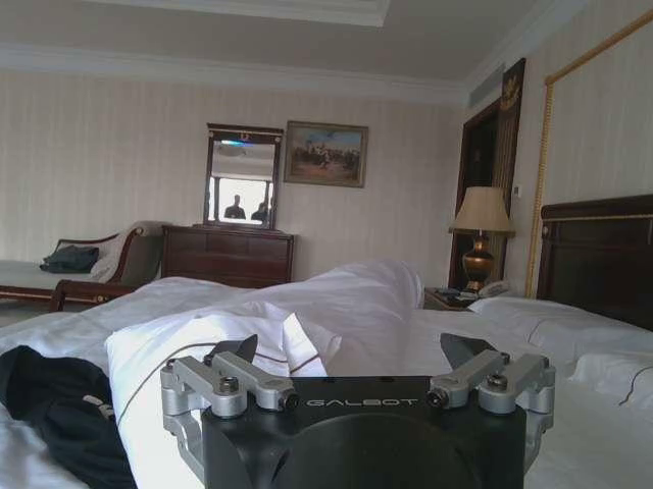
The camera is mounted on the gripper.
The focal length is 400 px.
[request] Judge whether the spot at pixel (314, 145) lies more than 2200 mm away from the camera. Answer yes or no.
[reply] Yes
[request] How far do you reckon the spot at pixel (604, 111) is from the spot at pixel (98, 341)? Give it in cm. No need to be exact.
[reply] Roughly 232 cm
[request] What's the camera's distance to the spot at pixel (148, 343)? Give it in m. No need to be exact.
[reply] Roughly 0.54 m
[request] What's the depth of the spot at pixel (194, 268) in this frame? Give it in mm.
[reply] Roughly 3540 mm
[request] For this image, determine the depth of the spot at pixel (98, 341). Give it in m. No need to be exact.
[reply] Roughly 1.00 m
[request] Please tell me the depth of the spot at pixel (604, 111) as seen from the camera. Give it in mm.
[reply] Roughly 1934 mm
